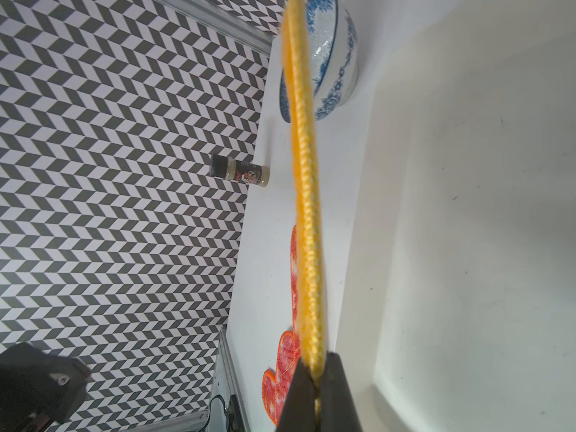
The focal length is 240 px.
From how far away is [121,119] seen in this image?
51.8 cm

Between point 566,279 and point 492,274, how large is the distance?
0.098 ft

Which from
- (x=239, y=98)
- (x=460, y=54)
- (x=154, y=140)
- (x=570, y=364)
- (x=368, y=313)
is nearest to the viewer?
(x=570, y=364)

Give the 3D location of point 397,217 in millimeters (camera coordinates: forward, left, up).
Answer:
(182, -85, -1)

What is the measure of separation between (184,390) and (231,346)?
0.268m

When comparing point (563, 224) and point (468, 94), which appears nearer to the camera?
point (563, 224)

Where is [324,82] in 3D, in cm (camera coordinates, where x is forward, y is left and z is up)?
(22.9, -3.5, 11.7)

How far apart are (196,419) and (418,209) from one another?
90.8 cm

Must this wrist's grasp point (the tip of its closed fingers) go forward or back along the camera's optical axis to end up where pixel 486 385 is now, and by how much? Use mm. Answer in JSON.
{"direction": "forward", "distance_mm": 33}

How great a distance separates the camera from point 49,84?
0.465 m

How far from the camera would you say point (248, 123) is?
621 millimetres

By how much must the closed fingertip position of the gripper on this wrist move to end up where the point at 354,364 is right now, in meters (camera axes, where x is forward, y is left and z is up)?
(0.093, -0.047, -0.056)

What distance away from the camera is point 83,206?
20.53 inches

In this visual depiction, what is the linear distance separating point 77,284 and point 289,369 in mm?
522

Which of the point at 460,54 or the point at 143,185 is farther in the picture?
the point at 143,185

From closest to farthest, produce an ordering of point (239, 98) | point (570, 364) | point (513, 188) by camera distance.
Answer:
point (570, 364)
point (513, 188)
point (239, 98)

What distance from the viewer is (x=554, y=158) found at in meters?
0.114

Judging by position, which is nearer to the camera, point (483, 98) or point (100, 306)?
point (483, 98)

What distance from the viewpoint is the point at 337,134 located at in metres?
0.282

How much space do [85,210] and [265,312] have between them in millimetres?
430

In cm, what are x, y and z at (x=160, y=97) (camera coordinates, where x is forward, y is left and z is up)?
(53.6, 26.9, 23.3)

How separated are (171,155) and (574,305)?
0.634 m

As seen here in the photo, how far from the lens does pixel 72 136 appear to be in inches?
19.37

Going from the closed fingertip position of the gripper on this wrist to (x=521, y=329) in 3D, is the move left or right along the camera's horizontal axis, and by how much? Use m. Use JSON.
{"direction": "right", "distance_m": 0.115}

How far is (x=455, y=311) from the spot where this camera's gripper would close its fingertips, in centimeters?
11.3

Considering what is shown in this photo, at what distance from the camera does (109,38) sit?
1.589ft

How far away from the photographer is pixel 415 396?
6.32 inches
